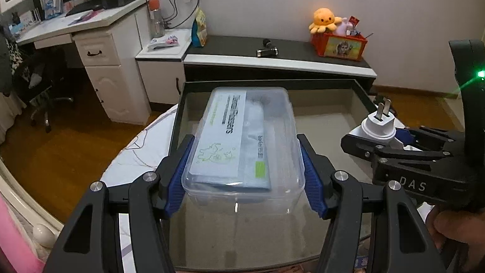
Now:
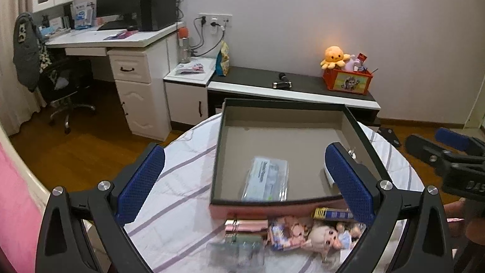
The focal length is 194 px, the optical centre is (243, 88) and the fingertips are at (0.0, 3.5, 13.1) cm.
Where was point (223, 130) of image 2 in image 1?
[183, 127]
